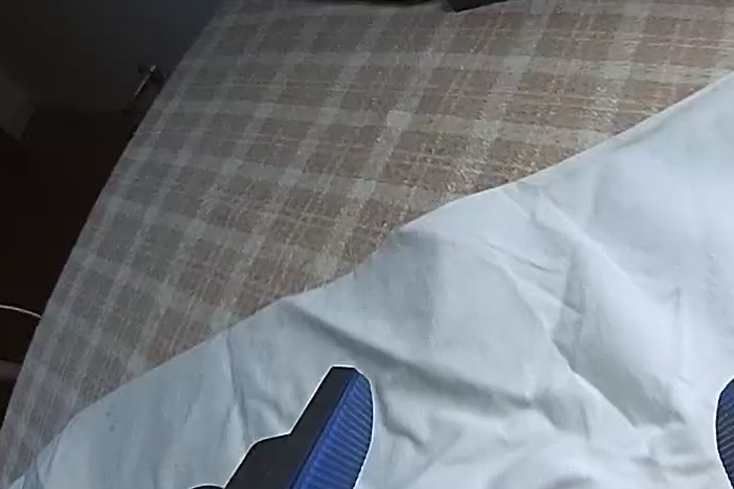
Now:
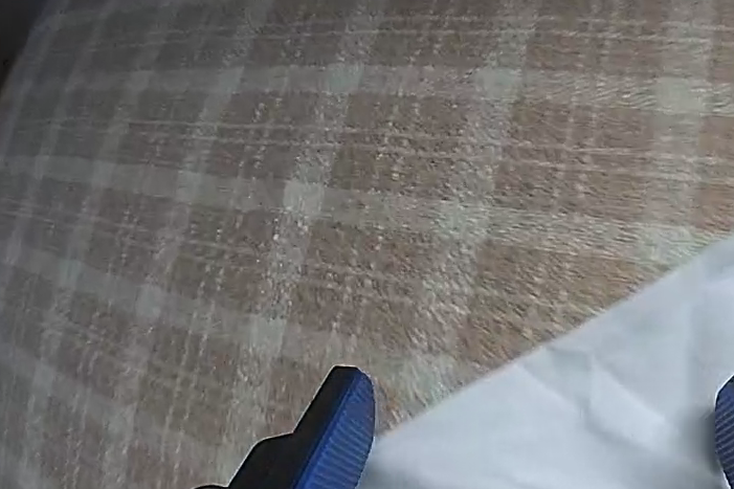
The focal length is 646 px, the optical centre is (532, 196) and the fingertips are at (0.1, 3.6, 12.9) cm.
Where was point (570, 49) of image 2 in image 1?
[558, 46]
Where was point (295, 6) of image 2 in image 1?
[404, 22]
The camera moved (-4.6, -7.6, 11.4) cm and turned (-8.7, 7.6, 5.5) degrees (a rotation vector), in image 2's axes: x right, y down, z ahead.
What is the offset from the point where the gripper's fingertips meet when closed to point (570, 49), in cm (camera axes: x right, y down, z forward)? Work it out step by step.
Same point in image 1: (558, 46)
Lens distortion: small
Corrected for the turn = (558, 46) rotated by (8.7, -7.6, -5.5) degrees = (451, -61)
Shift in x = 451 - 570 = -119 px
Pixels from centre = 451 - 532 = -81 px
Depth = (focal length · move right - pixels from centre · move ahead) / shift = (646 · (-4.6) - (-81) · 11.4) / (-119) = (-2971.6 - (-923.4)) / (-119) = -2048.2 / (-119) = 17.2 cm
Right of the camera = (x - centre x) · depth / focal length = (570 - 532) · 17.2 / 646 = 1.0 cm
Down from the camera = (y - centre y) · depth / focal length = (49 - 196) · 17.2 / 646 = -3.9 cm
Offset = (right, down, depth) - fingertips = (1.0, -3.9, 17.2) - (0.1, 3.6, 12.9) = (0.9, -7.5, 4.3) cm
Would closing now pinch that exact spot? no
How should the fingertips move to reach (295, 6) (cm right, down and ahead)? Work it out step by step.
Same point in image 1: (404, 22)
Lens distortion: noticeable, but triangulation still works here
Corrected for the turn = (404, 22) rotated by (8.7, -7.6, -5.5) degrees = (279, -79)
Shift in y = -79 - 6 = -85 px
Pixels from centre = -79 - 196 = -275 px
Depth = (focal length · move down - pixels from centre · move ahead) / shift = (646 · (-7.6) - (-275) · 11.4) / (-85) = (-4909.6 - (-3135)) / (-85) = -1774.6 / (-85) = 20.9 cm
Right of the camera ≈ -8.3 cm
Down from the camera ≈ -6.6 cm
Offset = (right, down, depth) - fingertips = (-8.3, -6.6, 20.9) - (0.1, 3.6, 12.9) = (-8.4, -10.2, 8.0) cm
Would closing now pinch that exact spot? no
